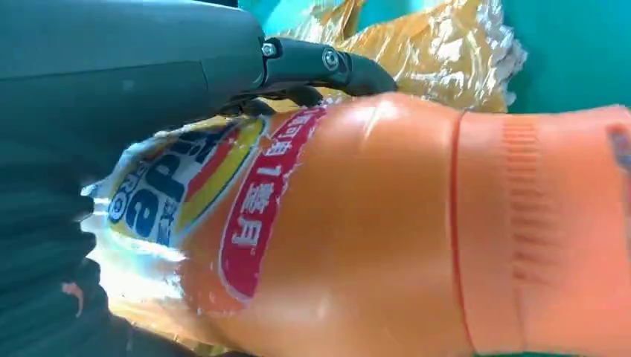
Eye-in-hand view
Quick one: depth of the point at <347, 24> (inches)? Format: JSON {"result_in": 11.4}
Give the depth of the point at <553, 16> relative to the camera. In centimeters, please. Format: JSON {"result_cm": 15.2}
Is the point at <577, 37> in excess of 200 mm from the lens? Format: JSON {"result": false}
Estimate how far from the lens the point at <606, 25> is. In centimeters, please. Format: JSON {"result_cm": 13.3}
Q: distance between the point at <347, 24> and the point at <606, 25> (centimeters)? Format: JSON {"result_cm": 19.9}
